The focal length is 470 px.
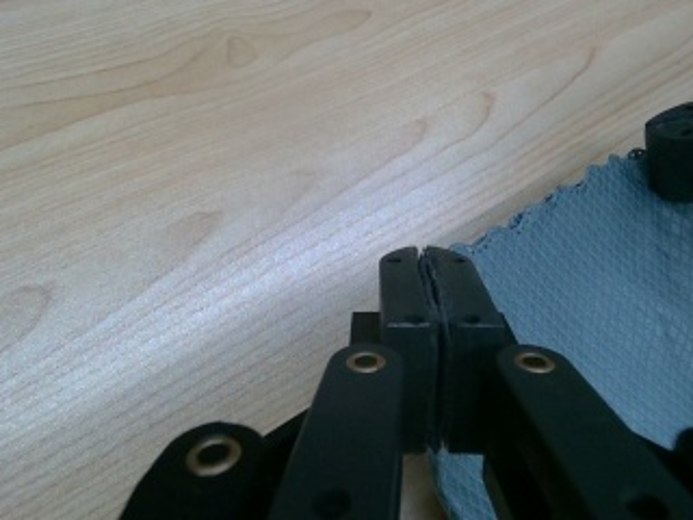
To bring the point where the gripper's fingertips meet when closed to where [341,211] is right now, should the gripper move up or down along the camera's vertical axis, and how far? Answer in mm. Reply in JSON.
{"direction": "up", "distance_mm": 24}

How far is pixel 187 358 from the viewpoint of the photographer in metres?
0.133

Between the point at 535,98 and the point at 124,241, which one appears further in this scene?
the point at 535,98

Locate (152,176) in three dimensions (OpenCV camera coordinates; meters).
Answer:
(-0.062, -0.027, 0.154)

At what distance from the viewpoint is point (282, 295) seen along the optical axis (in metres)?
0.143

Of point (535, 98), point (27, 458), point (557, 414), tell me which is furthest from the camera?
point (535, 98)

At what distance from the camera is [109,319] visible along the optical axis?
0.443ft

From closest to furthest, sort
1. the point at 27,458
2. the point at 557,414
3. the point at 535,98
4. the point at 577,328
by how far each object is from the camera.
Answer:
the point at 557,414
the point at 27,458
the point at 577,328
the point at 535,98

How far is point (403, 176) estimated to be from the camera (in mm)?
165

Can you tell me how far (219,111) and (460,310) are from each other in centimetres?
12.2

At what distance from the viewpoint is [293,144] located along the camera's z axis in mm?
165

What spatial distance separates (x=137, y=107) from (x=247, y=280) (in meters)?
0.074

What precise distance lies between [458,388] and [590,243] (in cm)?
9.0

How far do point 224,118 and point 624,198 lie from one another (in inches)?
5.34

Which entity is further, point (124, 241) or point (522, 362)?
point (124, 241)

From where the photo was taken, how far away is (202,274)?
0.470 feet

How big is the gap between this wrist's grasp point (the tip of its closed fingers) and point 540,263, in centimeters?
5.0

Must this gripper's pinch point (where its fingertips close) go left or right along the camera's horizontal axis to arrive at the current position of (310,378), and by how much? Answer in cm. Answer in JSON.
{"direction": "left", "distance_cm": 2.7}

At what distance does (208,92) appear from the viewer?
16.9cm

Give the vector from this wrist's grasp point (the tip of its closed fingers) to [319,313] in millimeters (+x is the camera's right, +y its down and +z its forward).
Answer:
(-24, 8, 30)

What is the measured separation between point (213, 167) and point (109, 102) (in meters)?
0.043

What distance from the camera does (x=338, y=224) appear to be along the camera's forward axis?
155 mm

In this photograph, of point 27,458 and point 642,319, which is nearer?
point 27,458

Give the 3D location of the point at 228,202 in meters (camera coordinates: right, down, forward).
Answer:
(-0.038, -0.018, 0.154)

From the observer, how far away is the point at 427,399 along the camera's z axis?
79mm

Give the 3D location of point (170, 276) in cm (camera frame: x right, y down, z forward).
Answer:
(-5.2, 0.5, 14.2)

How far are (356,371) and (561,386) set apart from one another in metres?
0.029
